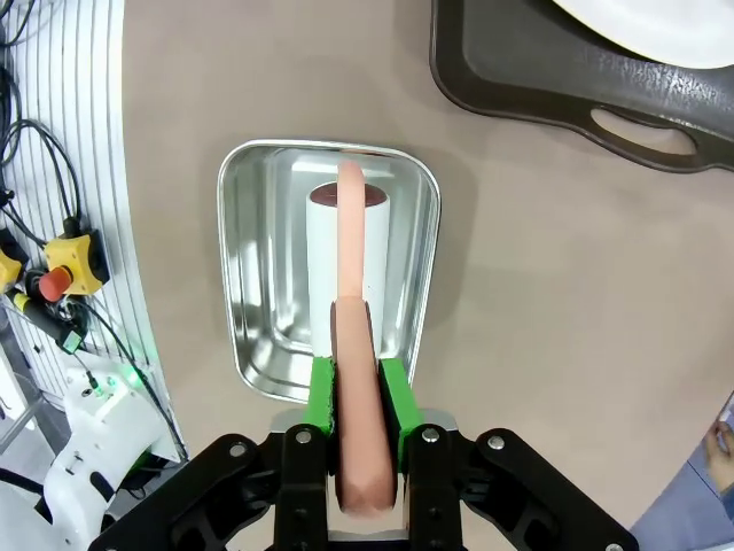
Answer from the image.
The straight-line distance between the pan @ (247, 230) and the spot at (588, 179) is 23 centimetres.
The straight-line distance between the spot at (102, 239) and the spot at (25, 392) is 55 centimetres.
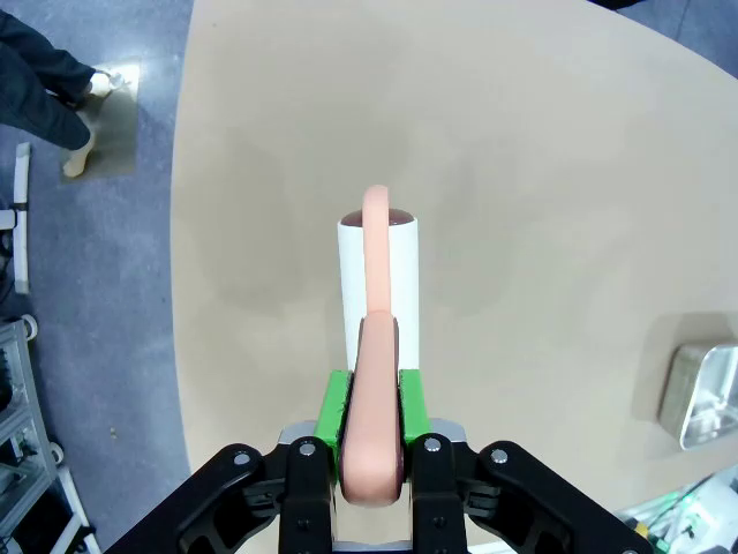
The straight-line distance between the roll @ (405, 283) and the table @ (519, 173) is 20 centimetres.
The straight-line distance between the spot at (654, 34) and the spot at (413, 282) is 43 centimetres.
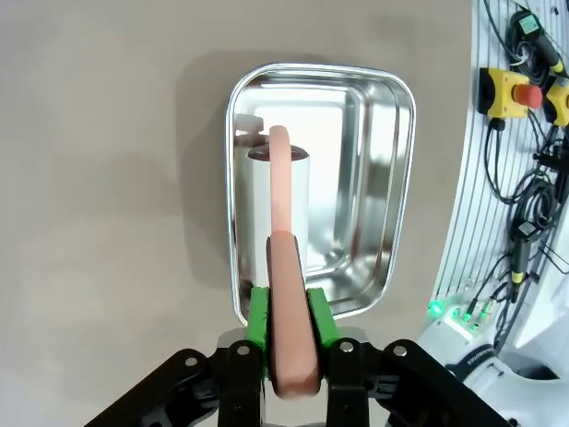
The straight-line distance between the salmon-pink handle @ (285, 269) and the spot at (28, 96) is 21 centimetres.
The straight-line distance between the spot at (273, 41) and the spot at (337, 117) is 8 centimetres.
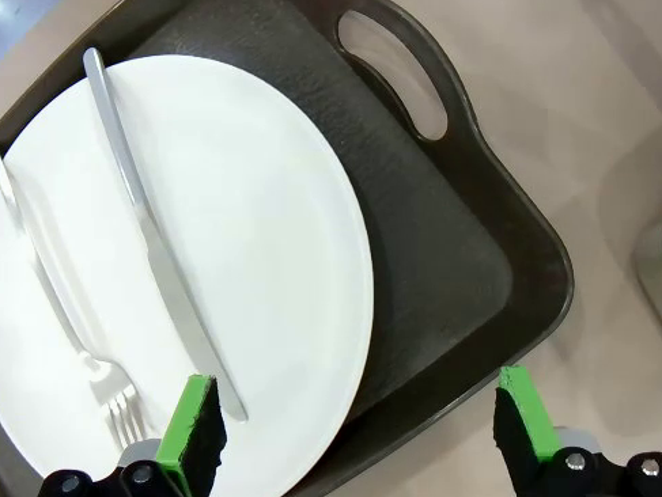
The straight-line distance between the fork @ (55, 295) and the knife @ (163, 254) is 8 centimetres.
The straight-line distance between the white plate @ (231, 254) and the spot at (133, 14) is 16 centimetres.
